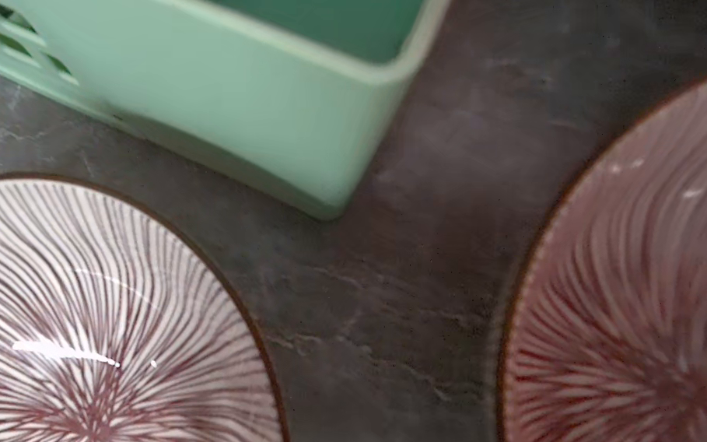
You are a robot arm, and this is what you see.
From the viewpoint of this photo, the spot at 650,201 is 132 mm away.
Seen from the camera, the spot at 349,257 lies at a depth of 158 mm.
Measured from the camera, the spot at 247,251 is 155 mm away.
